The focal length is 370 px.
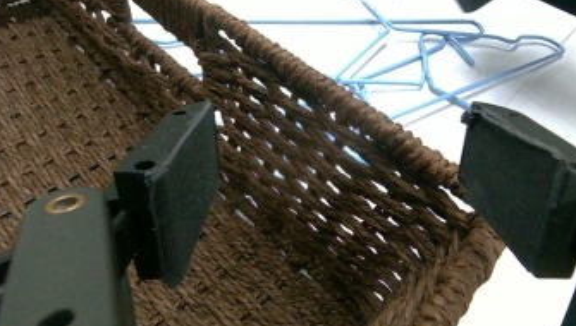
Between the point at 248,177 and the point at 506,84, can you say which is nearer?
the point at 248,177

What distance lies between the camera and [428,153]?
119 millimetres

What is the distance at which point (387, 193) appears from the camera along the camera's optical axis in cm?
13.7

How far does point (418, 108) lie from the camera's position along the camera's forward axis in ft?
1.041

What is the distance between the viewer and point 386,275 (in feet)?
0.524

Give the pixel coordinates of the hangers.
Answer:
[416,48]

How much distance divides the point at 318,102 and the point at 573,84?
0.377 meters

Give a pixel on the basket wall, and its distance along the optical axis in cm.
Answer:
(313, 126), 15.2 cm

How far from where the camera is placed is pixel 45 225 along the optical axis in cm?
6.9

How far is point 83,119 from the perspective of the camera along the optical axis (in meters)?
0.262

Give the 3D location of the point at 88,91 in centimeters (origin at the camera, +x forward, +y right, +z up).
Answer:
(27.9, -14.3, 5.1)

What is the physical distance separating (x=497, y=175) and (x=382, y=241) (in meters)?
0.071

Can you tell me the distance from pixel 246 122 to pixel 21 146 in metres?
0.156

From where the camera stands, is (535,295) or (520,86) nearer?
(535,295)

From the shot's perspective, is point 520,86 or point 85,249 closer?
point 85,249

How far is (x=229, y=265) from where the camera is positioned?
0.207 metres

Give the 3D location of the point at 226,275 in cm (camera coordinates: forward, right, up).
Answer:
(20.4, -3.3, -6.1)

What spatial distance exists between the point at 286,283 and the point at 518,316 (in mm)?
138

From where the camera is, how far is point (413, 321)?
8.6cm
